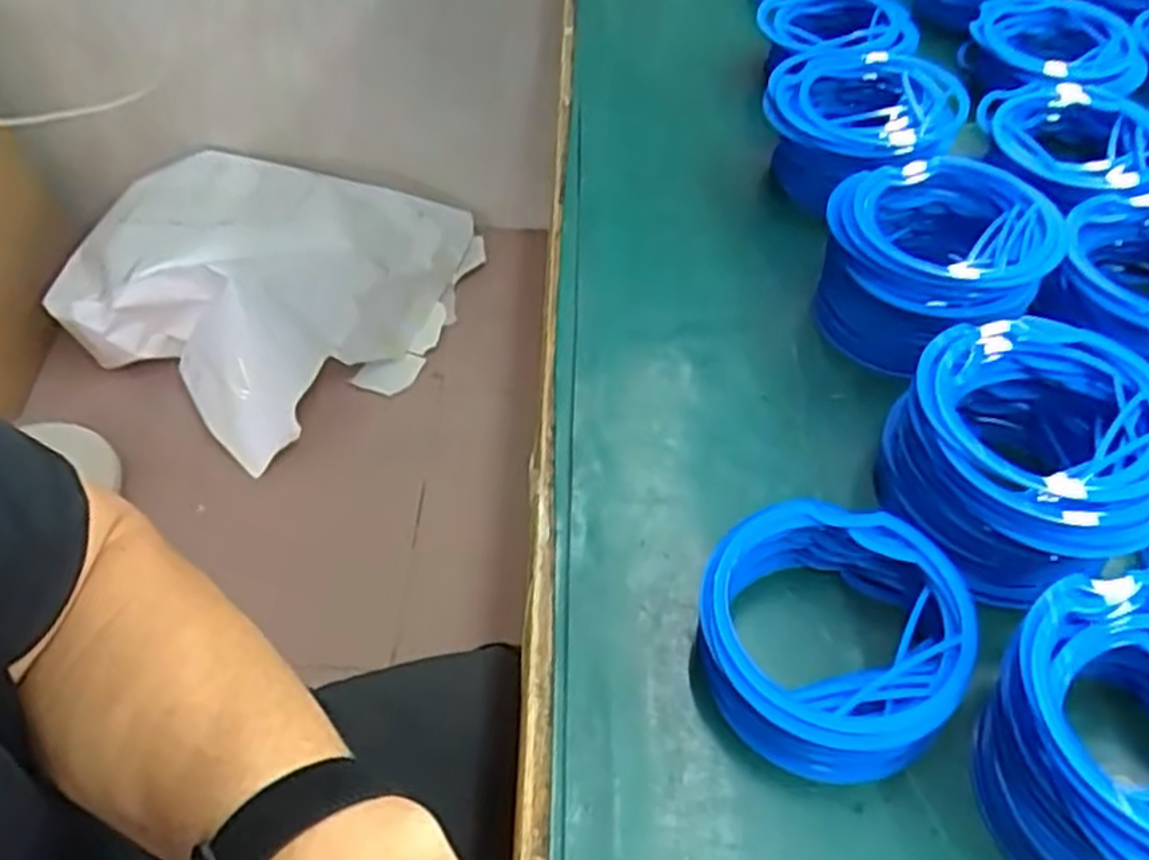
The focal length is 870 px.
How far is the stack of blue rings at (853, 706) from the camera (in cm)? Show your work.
Opposite edges: (833, 505), (833, 784)
Physical span: about 10.7 cm
Apparent span = 784 - 505 = 279 px
Depth = focal length * physical span / apparent span = 870 * 10.7 / 279 = 33.4 cm
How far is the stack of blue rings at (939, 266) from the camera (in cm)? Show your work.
Opposite edges: (823, 260), (1062, 260)
Physical span: about 12.1 cm
Apparent span = 1062 - 823 = 239 px
Depth = focal length * physical span / apparent span = 870 * 12.1 / 239 = 44.0 cm
